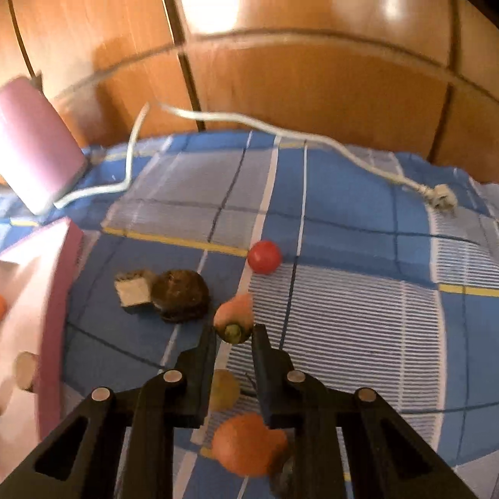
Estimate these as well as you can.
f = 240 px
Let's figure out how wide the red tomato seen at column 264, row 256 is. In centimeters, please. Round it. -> 3 cm
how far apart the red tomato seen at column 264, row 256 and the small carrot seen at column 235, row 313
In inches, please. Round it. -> 3 in
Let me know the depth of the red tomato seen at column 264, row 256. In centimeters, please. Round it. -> 17 cm
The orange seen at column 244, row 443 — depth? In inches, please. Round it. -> 4 in
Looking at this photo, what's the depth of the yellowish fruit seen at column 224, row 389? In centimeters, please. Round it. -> 12 cm
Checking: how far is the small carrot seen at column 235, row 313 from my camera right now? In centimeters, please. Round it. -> 12 cm
